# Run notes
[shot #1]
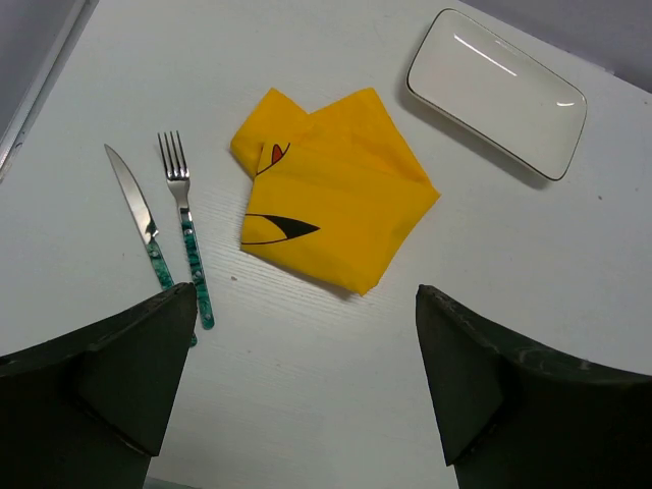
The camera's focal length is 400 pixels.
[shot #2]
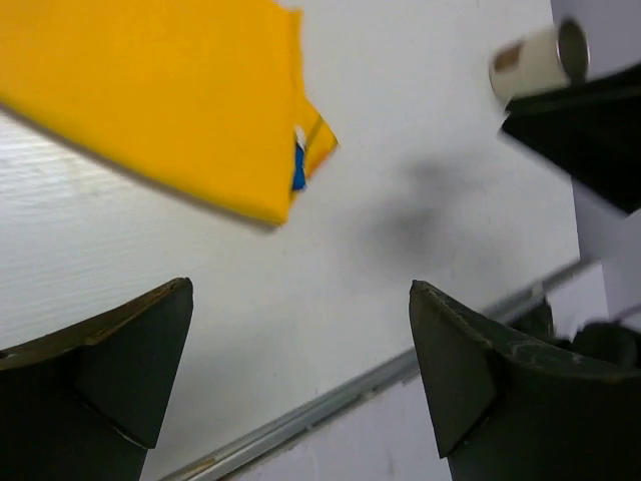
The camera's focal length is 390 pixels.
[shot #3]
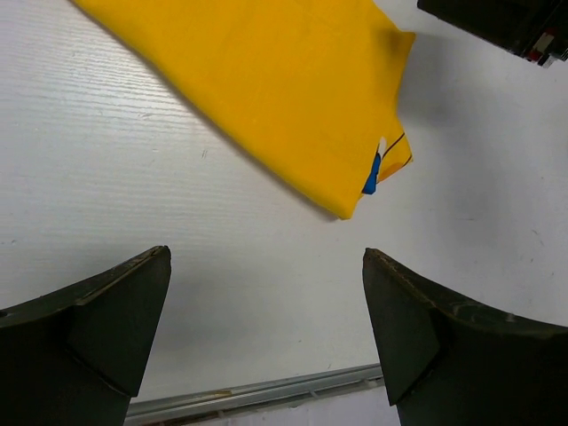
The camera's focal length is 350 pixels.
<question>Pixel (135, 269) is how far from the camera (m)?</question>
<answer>Maybe 0.116 m.</answer>
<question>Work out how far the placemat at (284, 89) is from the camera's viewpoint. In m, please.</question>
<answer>Maybe 0.266 m.</answer>
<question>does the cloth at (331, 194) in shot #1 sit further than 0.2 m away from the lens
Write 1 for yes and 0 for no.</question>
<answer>1</answer>
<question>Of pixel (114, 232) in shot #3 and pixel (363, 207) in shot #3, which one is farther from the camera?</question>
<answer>The more distant is pixel (363, 207) in shot #3.</answer>
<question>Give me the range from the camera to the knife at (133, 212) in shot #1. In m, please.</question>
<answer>0.421 m or so.</answer>
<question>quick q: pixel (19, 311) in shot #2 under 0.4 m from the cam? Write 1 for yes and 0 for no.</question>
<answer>1</answer>
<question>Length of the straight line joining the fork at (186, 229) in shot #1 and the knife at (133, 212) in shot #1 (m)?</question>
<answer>My estimate is 0.059 m.</answer>
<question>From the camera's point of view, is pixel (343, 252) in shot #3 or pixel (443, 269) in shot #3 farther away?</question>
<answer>The farther one is pixel (443, 269) in shot #3.</answer>
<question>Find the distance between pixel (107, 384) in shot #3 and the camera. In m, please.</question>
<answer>Close to 0.097 m.</answer>
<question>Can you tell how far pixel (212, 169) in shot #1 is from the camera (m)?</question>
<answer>0.450 m from the camera.</answer>
